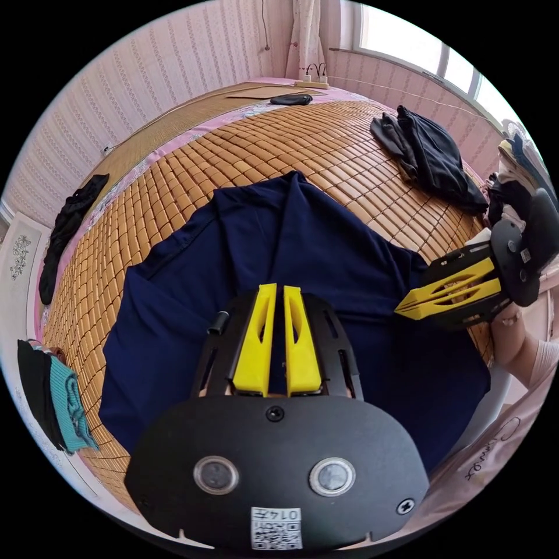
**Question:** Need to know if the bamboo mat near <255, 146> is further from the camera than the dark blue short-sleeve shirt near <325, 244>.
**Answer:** Yes.

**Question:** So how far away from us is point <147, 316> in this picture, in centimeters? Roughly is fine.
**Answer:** Somewhere near 17 cm.

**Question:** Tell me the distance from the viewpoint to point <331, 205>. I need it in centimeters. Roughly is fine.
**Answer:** It's roughly 20 cm from the lens.

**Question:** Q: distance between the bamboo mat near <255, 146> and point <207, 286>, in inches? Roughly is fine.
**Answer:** My estimate is 12 in.

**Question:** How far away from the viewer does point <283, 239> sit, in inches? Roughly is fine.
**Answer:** Approximately 8 in.

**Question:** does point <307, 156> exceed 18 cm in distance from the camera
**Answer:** Yes.

